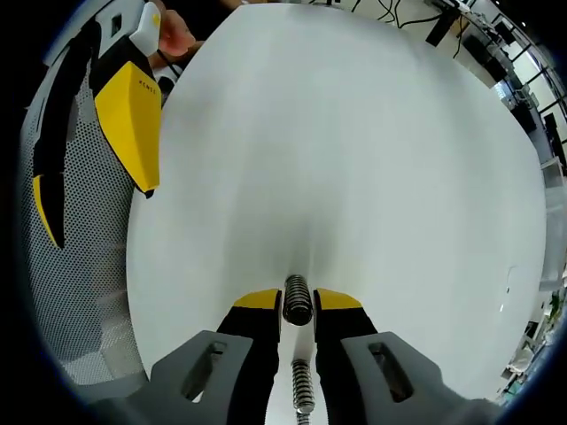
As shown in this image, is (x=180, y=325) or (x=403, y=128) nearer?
(x=180, y=325)

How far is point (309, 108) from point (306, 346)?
0.207 m

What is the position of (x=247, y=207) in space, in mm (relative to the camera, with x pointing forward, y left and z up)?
(140, 33, 1)

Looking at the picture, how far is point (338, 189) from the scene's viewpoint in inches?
5.63

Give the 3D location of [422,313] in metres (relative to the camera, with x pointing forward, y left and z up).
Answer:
(0.129, -0.129, -0.103)

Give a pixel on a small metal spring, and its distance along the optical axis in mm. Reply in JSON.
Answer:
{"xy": [298, 297], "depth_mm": 101}

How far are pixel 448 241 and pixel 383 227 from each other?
0.287ft

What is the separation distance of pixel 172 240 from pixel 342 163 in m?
0.156

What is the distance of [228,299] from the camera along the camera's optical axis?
13.0cm

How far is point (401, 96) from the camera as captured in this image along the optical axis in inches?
6.27

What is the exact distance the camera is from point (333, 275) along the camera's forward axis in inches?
5.29

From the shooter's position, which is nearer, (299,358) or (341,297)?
(341,297)

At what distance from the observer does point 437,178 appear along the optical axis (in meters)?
0.147

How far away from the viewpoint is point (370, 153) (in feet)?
0.485

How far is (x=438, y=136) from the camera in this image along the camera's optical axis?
154 millimetres

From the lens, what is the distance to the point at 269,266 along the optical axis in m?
0.134

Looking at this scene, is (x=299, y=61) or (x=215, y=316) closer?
(x=215, y=316)

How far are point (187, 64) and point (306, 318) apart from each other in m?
0.299
